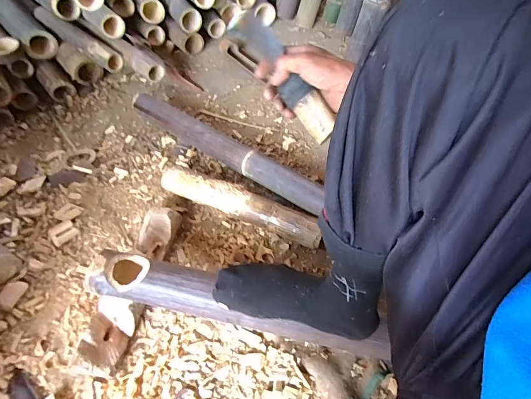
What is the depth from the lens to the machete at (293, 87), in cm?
49.9
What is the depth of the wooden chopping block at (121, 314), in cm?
63.0
